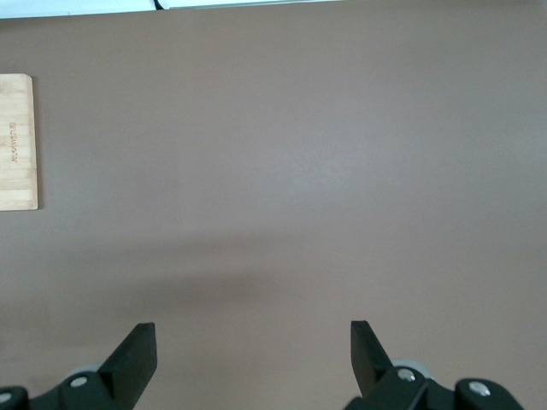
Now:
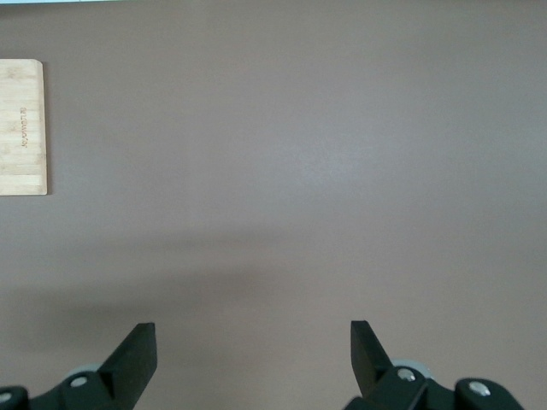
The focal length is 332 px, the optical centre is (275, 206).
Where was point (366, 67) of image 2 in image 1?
[356, 75]
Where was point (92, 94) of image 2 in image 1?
[82, 107]
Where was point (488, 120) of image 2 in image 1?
[481, 124]
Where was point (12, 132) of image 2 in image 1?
[1, 147]
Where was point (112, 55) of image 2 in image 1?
[101, 67]
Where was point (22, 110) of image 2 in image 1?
[12, 125]
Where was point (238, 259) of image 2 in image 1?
[232, 270]
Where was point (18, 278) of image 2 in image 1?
[9, 294]
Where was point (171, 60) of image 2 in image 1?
[161, 71]
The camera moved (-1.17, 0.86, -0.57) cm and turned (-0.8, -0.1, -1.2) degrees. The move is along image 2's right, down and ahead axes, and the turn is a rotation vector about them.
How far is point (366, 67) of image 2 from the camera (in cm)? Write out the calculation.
In image 1: (356, 75)
Lens distortion: small
With the camera's turn undone = (356, 75) rotated by (0.8, 0.1, 1.2) degrees = (360, 71)
Parallax in x = 360 - 366 = -6 px, too small to triangulate
Estimated depth ≈ 59.3 cm
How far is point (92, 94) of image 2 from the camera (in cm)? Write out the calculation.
In image 1: (82, 107)
Lens distortion: small
With the camera's turn undone = (82, 107) rotated by (0.8, 0.1, 1.2) degrees = (84, 98)
Parallax in x = 84 - 92 = -8 px, too small to triangulate
Estimated depth ≈ 59.5 cm
